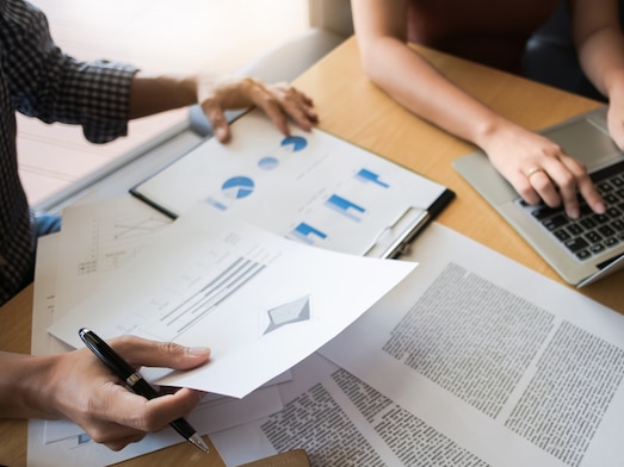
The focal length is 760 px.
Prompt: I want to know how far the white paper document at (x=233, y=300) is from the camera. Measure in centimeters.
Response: 63.9 centimeters from the camera.

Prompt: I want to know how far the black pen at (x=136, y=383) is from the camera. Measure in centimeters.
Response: 57.4 centimeters from the camera.

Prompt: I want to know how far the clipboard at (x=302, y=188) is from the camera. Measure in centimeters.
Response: 75.1 centimeters from the camera.

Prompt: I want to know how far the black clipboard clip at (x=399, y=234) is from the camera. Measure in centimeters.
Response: 71.1 centimeters from the camera.

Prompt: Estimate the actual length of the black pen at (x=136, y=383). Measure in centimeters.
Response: It's 13.3 centimeters long.

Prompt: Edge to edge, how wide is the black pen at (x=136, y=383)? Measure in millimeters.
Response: Roughly 12 millimeters.

